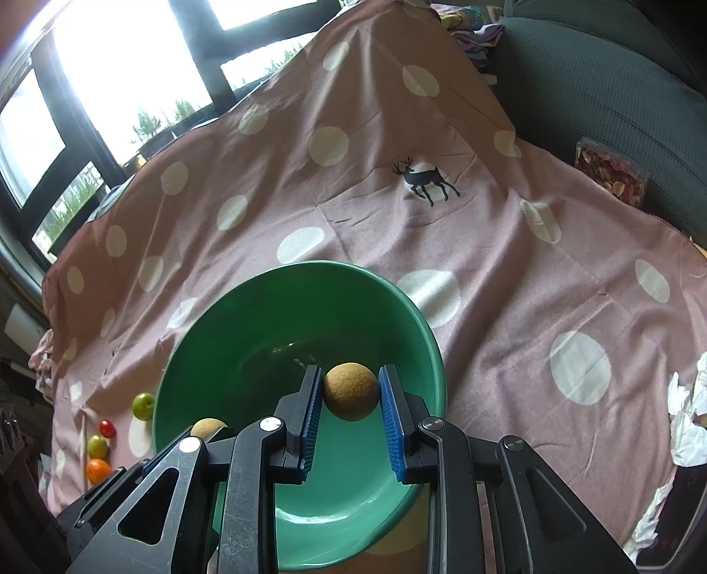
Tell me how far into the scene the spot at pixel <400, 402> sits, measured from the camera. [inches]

Estimated at 3.6 inches.

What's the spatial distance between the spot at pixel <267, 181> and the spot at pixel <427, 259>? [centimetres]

It's about 31.1 centimetres.

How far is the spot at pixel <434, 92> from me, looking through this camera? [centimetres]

About 32.1 centimetres from the camera.

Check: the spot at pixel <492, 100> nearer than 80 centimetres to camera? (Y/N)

Y.

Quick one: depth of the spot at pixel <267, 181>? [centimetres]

The depth is 41.9 centimetres.

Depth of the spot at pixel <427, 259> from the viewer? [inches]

That's 10.9 inches.

